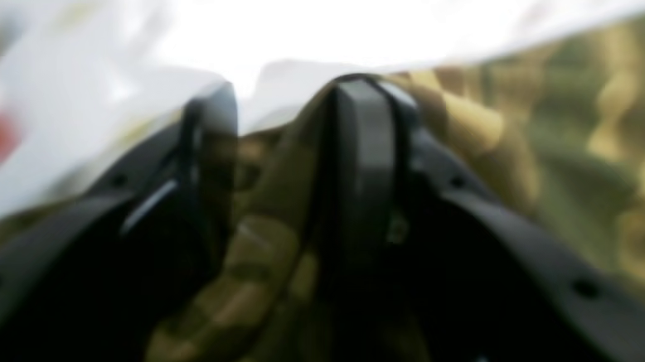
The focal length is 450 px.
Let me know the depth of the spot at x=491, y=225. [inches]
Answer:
2.9 in
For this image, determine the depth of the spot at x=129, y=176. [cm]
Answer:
8.6 cm
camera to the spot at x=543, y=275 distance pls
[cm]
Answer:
6.6 cm
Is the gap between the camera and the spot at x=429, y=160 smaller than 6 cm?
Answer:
no
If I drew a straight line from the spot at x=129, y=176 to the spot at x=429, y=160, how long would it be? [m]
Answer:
0.058 m
